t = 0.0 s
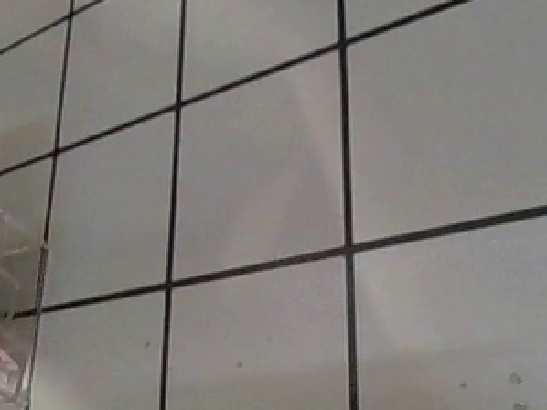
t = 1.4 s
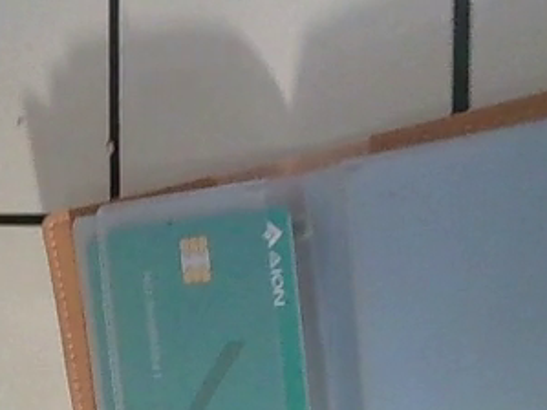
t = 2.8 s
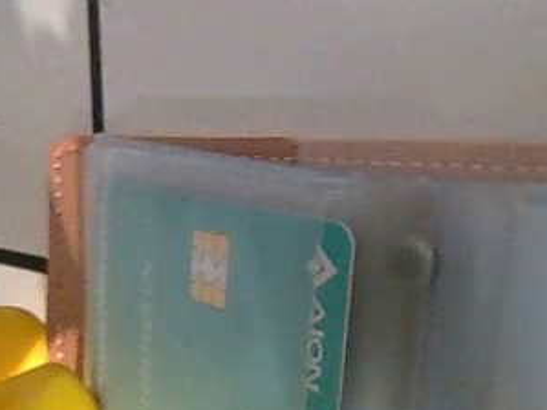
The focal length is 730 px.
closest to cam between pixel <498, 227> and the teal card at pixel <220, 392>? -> Pixel <498, 227>
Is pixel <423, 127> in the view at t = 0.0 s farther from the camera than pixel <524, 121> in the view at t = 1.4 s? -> Yep
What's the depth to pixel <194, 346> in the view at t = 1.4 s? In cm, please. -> Approximately 17.6 cm
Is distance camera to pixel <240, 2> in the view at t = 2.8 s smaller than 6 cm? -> Nope
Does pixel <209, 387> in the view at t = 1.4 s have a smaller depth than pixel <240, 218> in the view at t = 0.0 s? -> Yep
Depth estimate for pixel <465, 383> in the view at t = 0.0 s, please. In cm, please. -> Approximately 25.6 cm
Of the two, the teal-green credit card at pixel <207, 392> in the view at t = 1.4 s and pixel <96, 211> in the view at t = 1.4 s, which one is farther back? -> Pixel <96, 211> in the view at t = 1.4 s
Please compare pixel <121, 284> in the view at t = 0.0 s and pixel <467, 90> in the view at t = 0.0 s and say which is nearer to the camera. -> Pixel <467, 90> in the view at t = 0.0 s
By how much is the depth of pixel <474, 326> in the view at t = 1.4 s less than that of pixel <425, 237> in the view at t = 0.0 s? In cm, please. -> 14.0 cm
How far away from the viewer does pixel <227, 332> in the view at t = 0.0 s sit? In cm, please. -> Approximately 32.3 cm
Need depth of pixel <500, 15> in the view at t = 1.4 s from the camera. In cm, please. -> Approximately 14.9 cm
